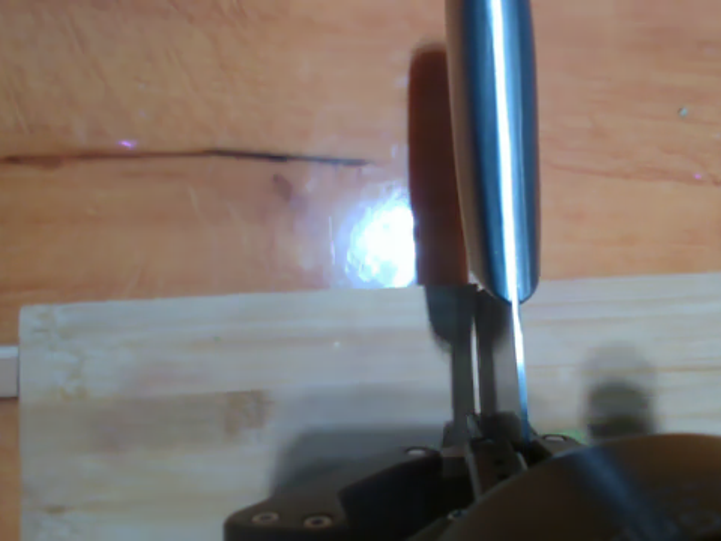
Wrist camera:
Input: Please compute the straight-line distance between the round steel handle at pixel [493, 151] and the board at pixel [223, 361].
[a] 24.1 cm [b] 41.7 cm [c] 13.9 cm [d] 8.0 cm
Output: [c]
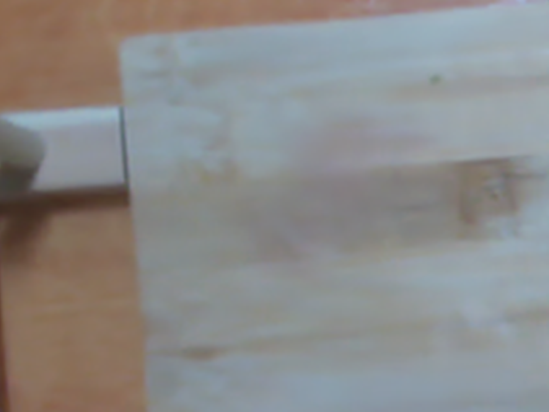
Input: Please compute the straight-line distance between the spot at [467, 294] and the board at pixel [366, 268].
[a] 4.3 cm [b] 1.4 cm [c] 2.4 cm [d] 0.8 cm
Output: [c]
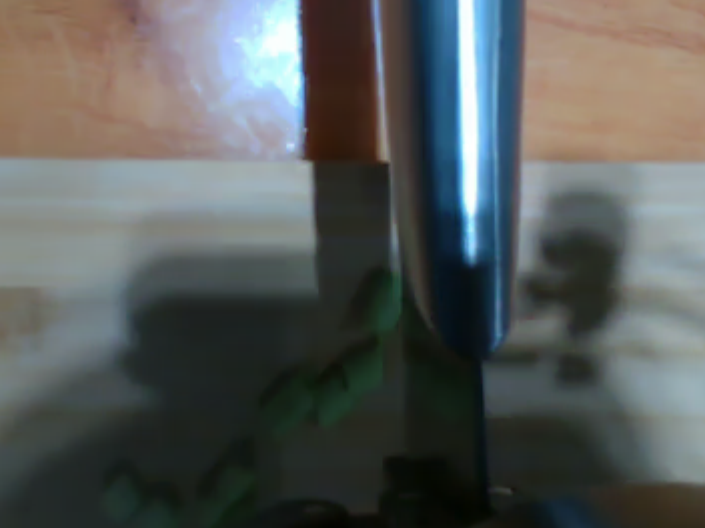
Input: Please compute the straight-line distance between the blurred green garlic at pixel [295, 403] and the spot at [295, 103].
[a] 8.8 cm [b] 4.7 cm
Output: [a]
